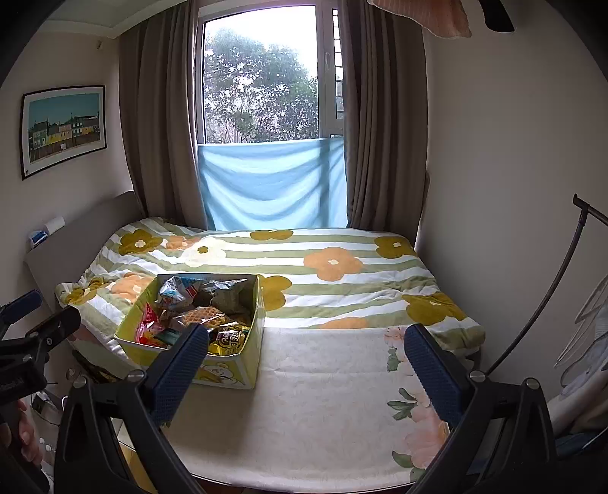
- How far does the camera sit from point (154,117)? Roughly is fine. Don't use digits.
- one hundred seventeen centimetres
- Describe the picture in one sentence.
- Dark gripper arms reach over a pale floral surface holding a box of packaged items, with a flower-patterned bed and a curtained window behind it.
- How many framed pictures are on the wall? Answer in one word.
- One
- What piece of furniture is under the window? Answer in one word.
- Bed
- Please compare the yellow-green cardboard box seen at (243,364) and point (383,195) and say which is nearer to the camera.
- the yellow-green cardboard box seen at (243,364)
